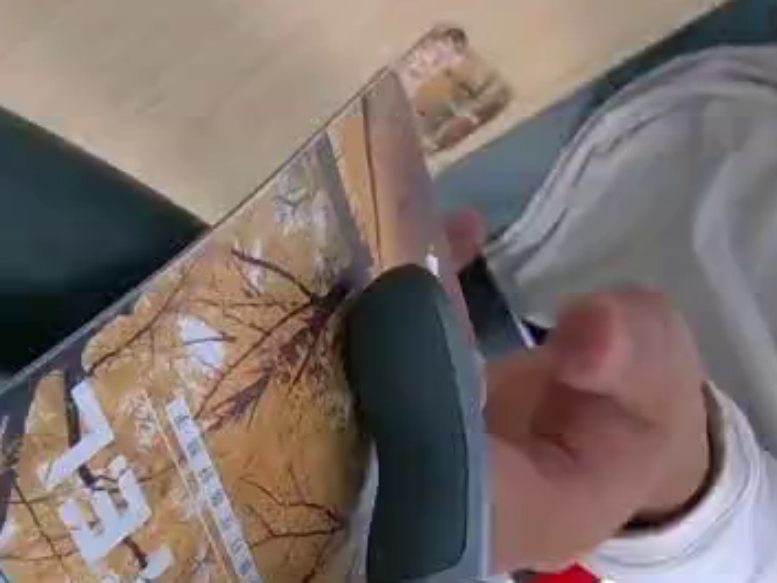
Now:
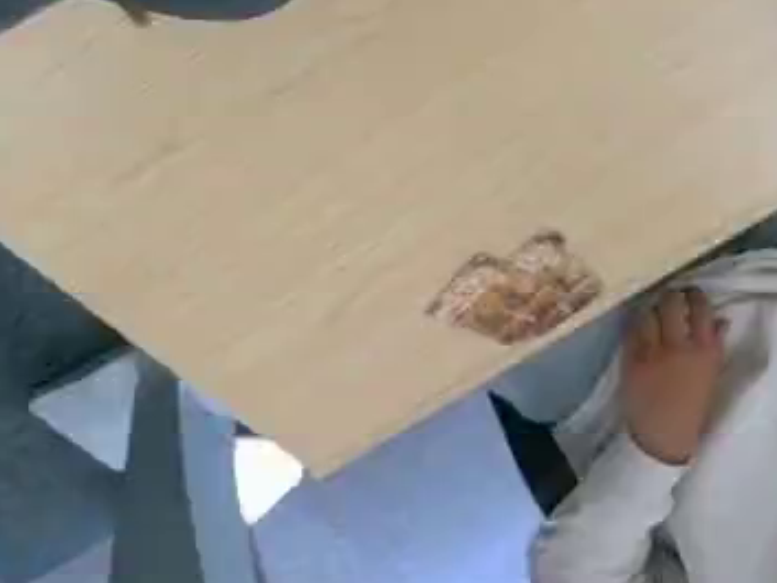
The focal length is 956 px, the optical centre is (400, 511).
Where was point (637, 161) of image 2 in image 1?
out of view
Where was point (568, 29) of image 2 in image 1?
out of view
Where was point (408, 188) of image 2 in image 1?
out of view
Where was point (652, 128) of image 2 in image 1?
out of view
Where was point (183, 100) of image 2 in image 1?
out of view
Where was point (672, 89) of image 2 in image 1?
out of view
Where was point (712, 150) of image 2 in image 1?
out of view
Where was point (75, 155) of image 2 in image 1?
out of view
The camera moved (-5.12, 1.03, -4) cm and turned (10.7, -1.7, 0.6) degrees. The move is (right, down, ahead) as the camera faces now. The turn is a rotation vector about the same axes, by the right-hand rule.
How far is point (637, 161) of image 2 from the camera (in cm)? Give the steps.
Same point in image 1: out of view, so can't triangulate
Depth by eye: about 55.4 cm
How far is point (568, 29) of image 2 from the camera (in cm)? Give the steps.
Same point in image 1: out of view, so can't triangulate
Depth by eye: about 45.8 cm
